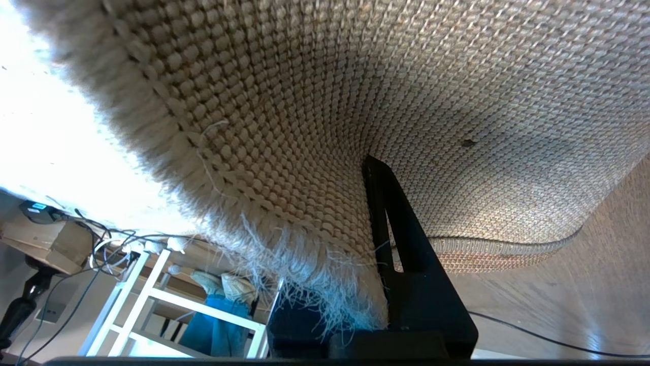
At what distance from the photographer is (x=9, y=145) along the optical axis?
0.544 meters

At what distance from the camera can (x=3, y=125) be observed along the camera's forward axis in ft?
1.534

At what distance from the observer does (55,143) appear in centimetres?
50.2

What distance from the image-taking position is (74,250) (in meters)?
1.151

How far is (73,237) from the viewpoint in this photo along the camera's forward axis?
1.127 m

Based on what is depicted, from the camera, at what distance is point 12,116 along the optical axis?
0.438m
